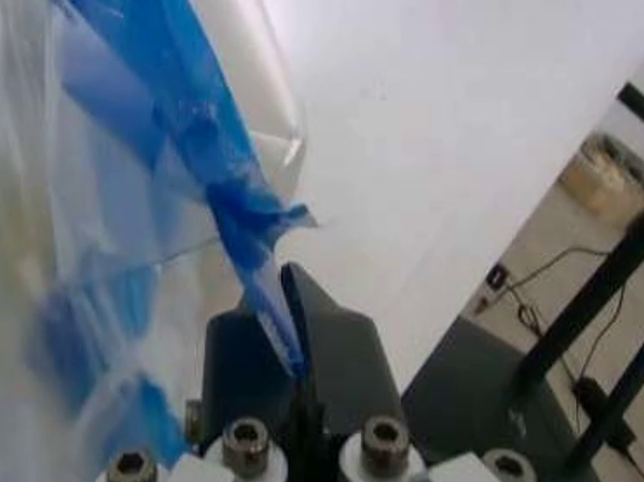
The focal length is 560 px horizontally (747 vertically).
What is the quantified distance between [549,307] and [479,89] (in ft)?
5.988

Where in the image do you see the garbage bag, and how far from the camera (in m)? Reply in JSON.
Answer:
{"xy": [184, 139], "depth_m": 0.128}

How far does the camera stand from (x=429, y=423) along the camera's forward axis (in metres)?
1.104

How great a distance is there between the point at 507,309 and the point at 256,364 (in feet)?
6.403

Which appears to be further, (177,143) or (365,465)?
(177,143)

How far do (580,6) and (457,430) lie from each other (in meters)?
0.785

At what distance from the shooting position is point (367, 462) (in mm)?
90

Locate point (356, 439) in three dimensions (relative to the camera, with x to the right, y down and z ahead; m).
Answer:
(0.006, 0.025, 0.095)

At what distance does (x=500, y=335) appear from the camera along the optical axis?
5.955ft

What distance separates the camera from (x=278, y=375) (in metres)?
0.110

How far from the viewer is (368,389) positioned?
0.106m

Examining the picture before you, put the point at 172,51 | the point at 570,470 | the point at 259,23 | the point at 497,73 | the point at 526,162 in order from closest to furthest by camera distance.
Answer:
the point at 172,51, the point at 259,23, the point at 497,73, the point at 526,162, the point at 570,470

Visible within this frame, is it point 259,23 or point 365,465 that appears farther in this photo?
point 259,23

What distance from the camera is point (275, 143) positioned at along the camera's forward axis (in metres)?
0.329

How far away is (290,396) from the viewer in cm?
10.6

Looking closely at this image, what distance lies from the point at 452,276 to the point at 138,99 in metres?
0.500

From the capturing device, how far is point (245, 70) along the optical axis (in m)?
0.304

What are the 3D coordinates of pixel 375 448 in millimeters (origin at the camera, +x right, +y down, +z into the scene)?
(8, 24, 89)
